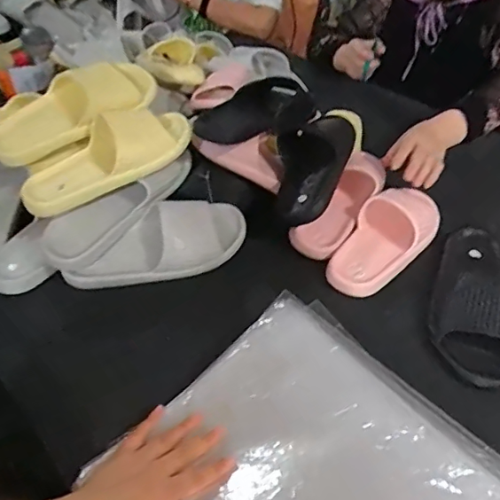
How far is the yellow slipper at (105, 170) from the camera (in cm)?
71.4
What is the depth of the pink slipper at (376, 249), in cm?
76.5
